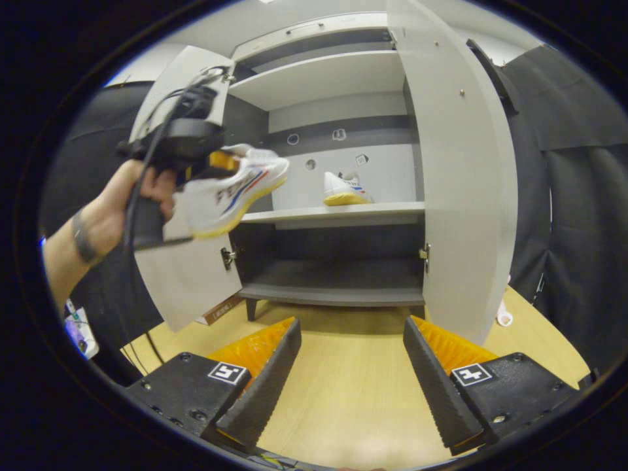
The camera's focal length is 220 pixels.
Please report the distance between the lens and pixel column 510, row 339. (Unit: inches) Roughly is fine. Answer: 10
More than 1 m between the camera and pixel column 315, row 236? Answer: No.
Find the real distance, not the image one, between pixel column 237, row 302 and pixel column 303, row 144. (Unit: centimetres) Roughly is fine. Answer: 66
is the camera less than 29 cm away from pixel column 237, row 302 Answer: No.
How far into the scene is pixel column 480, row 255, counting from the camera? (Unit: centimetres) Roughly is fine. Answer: 13
